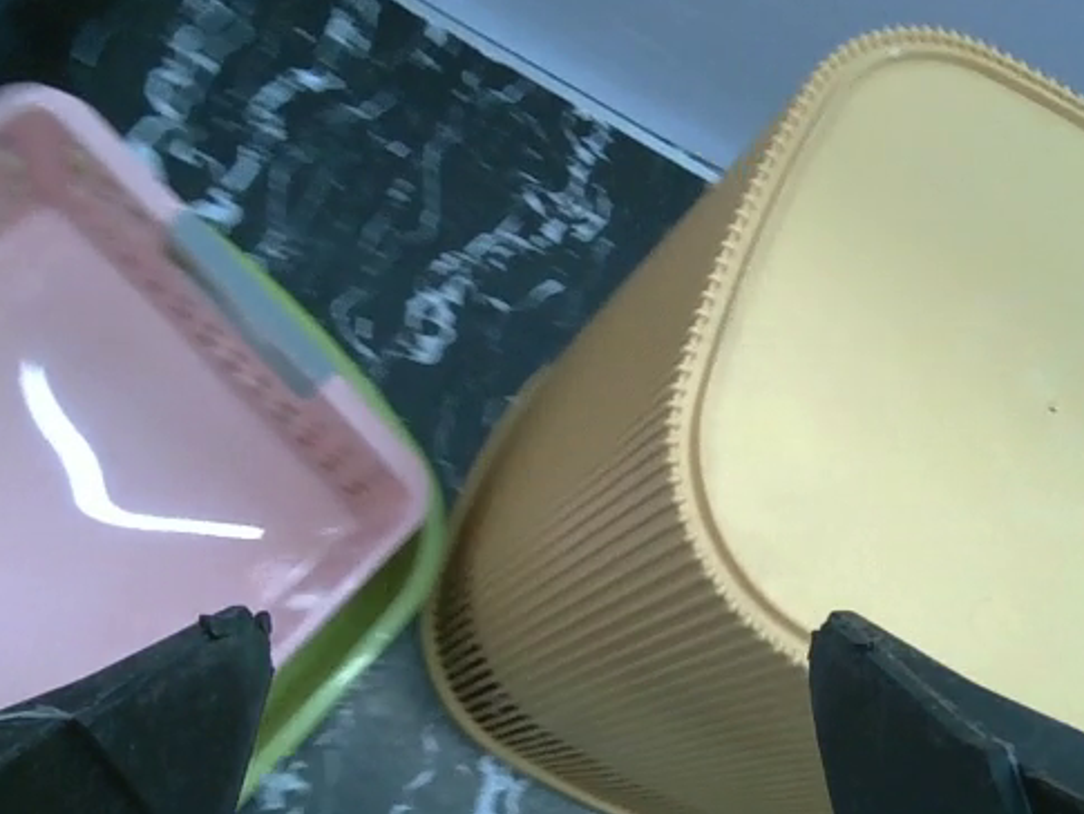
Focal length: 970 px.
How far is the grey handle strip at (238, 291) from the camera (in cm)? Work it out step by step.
Physical size ≈ 7.8 cm
Edge pixels: (175, 220), (320, 384)
Apparent size = sqrt((320 - 175)^2 + (384 - 220)^2) = 219 px
Depth = focal length * physical size / apparent size = 970 * 7.8 / 219 = 34.5 cm
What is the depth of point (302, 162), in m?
0.537
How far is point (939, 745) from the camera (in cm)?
9.7
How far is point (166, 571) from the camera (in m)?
0.426
